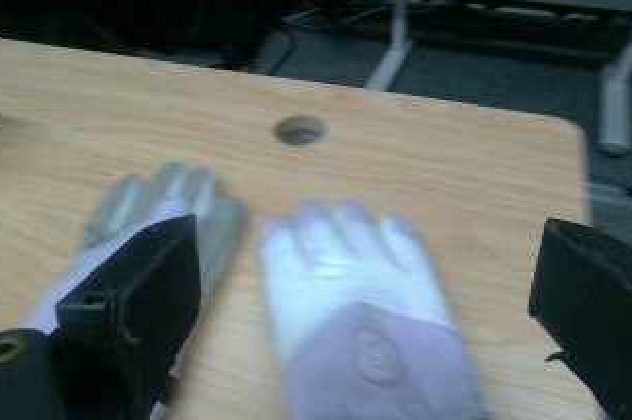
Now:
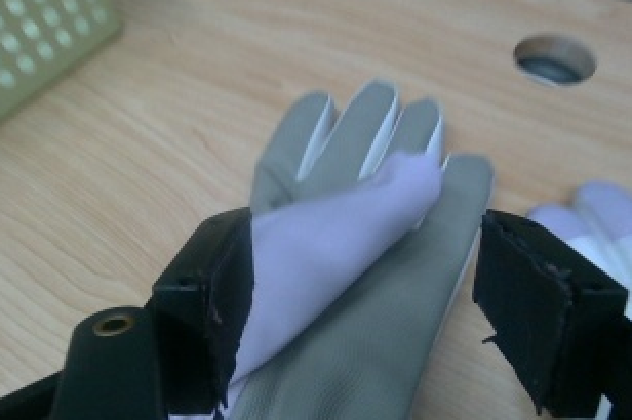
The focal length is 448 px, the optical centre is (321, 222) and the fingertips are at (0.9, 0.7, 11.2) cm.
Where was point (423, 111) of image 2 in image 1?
[198, 174]
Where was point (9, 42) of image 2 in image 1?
out of view
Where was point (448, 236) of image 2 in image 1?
[205, 246]
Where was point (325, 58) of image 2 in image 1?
[142, 151]
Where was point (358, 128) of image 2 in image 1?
[153, 191]
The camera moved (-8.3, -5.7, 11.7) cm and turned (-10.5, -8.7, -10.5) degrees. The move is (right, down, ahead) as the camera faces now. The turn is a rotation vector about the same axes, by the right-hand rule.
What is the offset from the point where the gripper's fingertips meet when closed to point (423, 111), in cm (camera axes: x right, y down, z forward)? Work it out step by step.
Same point in image 1: (198, 174)
Lens distortion: small
Without the rotation = (198, 174) rotated by (10.5, 8.7, 10.5) degrees = (283, 75)
Shift in x = 283 - 423 = -140 px
Pixels from centre = 283 - 321 = -38 px
Depth = (focal length * move right - pixels from centre * move ahead) / shift = (448 * (-8.3) - (-38) * 11.7) / (-140) = (-3718.4 - (-444.6)) / (-140) = -3273.8 / (-140) = 23.4 cm
Right of the camera = (x - centre x) * depth / focal length = (423 - 321) * 23.4 / 448 = 5.3 cm
Down from the camera = (y - centre y) * depth / focal length = (111 - 222) * 23.4 / 448 = -5.8 cm
Offset = (right, down, depth) - fingertips = (5.3, -5.8, 23.4) - (0.9, 0.7, 11.2) = (4.4, -6.5, 12.2) cm
If I closed now, would that point be between the fingertips? no
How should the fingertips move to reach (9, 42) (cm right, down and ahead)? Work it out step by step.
Same point in image 1: out of view, so can't triangulate
Estimated depth ~ 26.1 cm
Right of the camera ~ -18.4 cm
Down from the camera ~ -10.7 cm
Offset = (right, down, depth) - fingertips = (-18.4, -10.7, 26.1) - (0.9, 0.7, 11.2) = (-19.3, -11.4, 14.9) cm
If I closed now, would that point be between the fingertips? no
